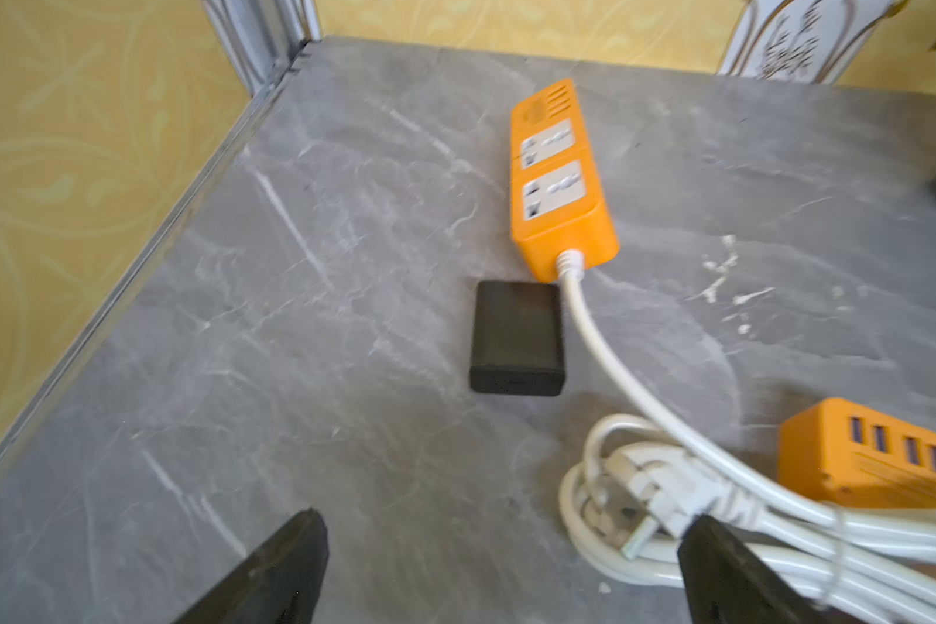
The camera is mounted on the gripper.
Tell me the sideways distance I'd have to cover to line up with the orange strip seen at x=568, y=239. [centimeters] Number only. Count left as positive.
-3.7
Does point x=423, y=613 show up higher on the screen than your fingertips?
no
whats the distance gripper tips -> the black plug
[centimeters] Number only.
10.7
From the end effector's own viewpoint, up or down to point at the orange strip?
up
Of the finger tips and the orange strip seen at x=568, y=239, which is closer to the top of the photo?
the orange strip seen at x=568, y=239
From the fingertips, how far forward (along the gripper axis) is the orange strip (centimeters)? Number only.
13.6
